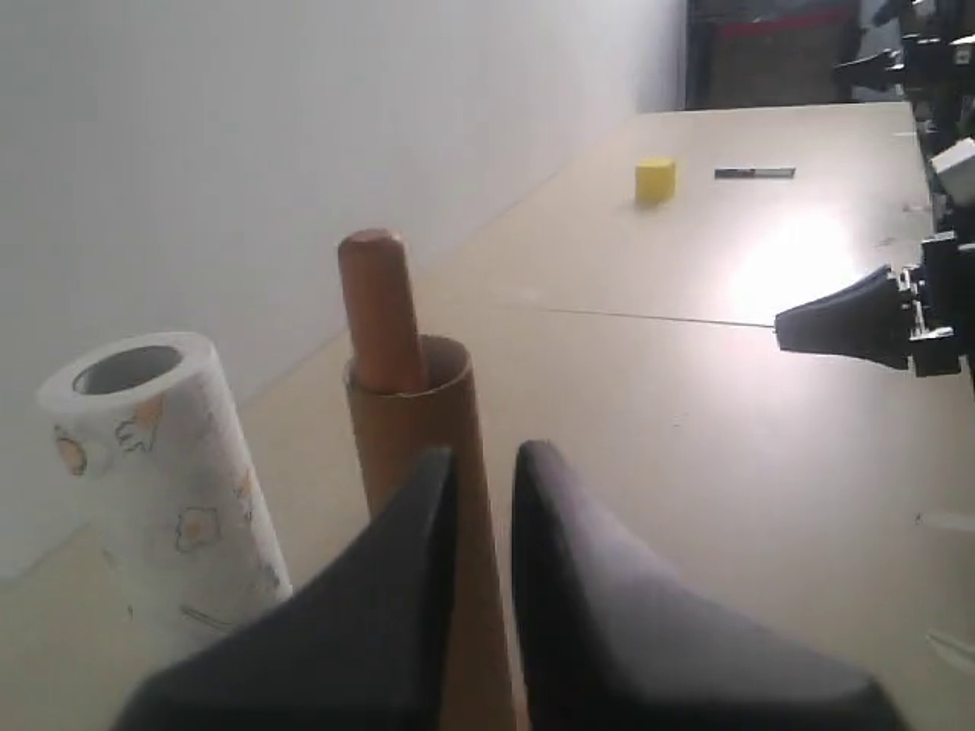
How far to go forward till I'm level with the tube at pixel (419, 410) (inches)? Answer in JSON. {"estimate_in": 5.6}
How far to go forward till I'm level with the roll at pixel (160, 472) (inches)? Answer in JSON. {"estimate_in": 7.9}
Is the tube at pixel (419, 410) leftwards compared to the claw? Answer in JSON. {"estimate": true}
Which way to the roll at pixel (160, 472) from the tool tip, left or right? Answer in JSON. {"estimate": "left"}
